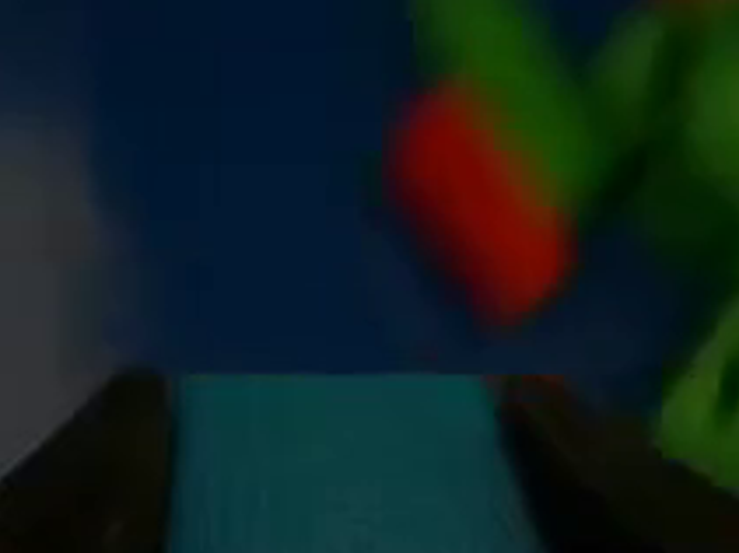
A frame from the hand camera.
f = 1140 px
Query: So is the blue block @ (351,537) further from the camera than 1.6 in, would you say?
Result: Yes
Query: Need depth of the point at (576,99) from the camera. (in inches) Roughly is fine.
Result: Approx. 14 in
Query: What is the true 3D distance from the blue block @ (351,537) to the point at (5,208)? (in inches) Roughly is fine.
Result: Approx. 11 in
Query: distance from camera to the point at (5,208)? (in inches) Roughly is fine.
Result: Approx. 13 in
